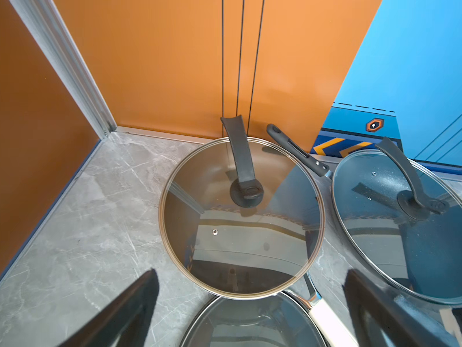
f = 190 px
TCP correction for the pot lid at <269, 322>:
1 in to the right; 11 in down
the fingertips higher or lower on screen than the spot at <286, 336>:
higher
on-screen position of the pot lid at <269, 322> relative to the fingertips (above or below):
below
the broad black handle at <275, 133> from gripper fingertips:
15 in
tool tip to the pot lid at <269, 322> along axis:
5 in
